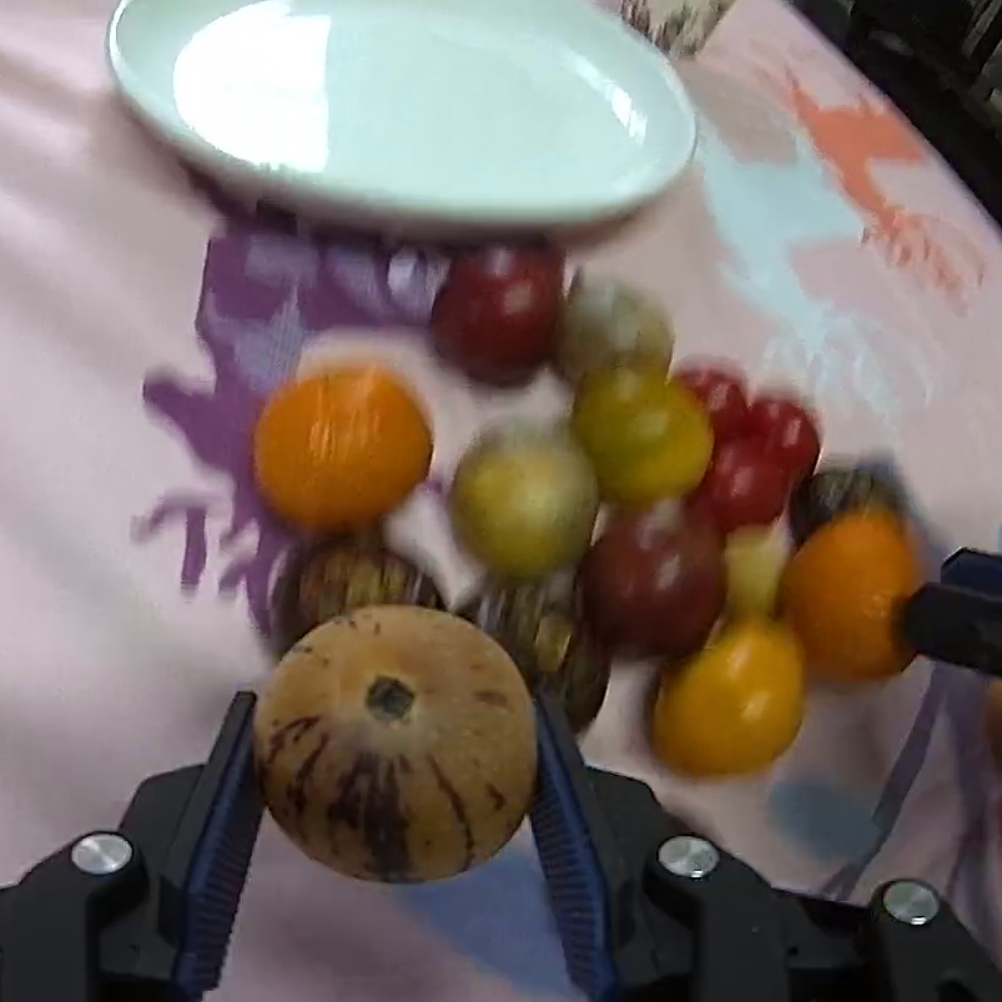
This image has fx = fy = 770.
| the striped brown fruit breadth | 3.9 centimetres. |
| farther item, the striped brown fruit vs the empty white plate | The empty white plate. |
| Euclidean distance the empty white plate seen at (628, 136) to the striped brown fruit seen at (394, 741) | 31.6 centimetres. |
